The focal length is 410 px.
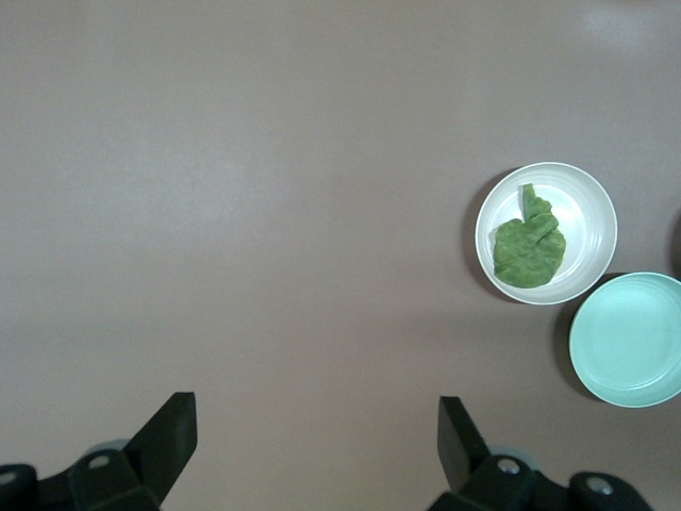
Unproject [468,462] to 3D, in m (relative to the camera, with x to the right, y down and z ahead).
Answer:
(0.035, 0.056, 0.114)

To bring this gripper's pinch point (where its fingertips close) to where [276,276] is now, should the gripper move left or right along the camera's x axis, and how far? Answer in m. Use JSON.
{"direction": "left", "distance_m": 0.088}

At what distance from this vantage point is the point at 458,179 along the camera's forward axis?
1.921 feet

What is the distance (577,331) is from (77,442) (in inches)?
30.04

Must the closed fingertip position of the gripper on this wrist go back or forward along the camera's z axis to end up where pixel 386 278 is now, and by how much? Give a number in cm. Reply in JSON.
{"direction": "forward", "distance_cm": 43.4}

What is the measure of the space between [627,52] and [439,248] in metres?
0.38

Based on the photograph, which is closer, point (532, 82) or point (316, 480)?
point (532, 82)

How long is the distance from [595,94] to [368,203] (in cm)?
35.4

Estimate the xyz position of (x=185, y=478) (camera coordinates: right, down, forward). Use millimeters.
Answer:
(-241, 333, 624)

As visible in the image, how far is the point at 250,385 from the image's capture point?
612mm

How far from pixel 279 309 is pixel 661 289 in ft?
1.81

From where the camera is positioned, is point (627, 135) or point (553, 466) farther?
point (553, 466)

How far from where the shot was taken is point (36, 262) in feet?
1.95

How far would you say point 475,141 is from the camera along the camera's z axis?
58.1 cm

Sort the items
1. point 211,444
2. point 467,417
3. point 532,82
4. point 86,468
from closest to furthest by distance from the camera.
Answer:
point 86,468 < point 467,417 < point 532,82 < point 211,444

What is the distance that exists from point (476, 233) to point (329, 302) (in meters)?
0.23

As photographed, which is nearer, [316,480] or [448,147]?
[448,147]

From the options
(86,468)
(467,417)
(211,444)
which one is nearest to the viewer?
(86,468)

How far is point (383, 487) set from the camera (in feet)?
2.05

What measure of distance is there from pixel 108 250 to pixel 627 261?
2.479 ft

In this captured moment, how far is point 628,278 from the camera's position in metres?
0.58

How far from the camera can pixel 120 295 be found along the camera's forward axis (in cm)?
59.9

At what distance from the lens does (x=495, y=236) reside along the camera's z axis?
1.912ft

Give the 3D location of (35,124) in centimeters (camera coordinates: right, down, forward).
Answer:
(-43.5, -19.2, 57.6)

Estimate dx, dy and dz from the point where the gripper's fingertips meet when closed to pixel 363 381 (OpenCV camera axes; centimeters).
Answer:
(3.9, 11.8, 44.8)

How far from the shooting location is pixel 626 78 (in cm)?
57.3

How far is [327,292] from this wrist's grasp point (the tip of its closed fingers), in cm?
43.6
